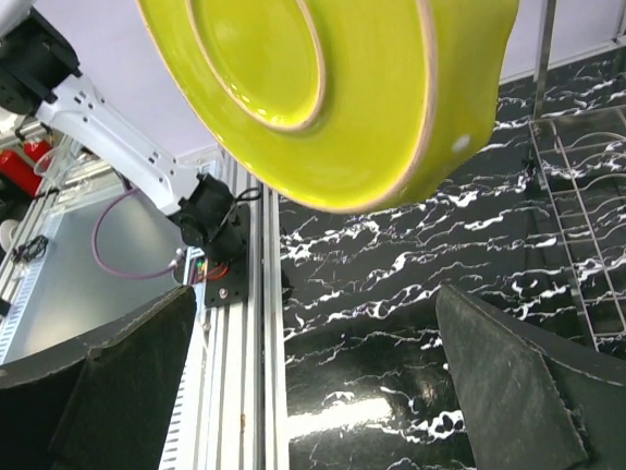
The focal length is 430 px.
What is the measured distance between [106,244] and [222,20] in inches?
29.50

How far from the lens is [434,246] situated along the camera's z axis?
587 millimetres

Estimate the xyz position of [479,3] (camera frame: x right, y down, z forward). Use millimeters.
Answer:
(46, -63, 116)

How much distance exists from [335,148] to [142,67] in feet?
2.40

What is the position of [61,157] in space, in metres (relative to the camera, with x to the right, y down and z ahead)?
(-0.658, -0.202, 1.118)

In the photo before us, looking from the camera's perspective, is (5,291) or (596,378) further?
(5,291)

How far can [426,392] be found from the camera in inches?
18.66

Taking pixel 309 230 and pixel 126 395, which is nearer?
pixel 126 395

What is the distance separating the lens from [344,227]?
66.3 cm

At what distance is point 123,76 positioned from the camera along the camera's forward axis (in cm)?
79.4

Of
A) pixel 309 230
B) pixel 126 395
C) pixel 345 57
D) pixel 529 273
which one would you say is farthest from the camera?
pixel 309 230

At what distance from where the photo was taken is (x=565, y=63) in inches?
28.90

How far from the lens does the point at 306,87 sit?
175 millimetres

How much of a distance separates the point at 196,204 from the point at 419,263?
314mm

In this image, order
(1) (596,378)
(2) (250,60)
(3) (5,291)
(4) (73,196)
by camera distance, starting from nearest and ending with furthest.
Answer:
(1) (596,378)
(2) (250,60)
(3) (5,291)
(4) (73,196)

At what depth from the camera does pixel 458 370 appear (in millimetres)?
125

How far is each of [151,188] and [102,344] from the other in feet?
1.64

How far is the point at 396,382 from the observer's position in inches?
19.34

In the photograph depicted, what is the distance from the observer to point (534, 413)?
8.2 centimetres

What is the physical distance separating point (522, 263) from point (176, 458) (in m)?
0.49

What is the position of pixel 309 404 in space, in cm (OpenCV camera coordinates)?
(-0.4, 20.3, 50.9)

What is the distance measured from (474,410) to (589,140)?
64.6cm

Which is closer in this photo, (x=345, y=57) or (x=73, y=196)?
(x=345, y=57)
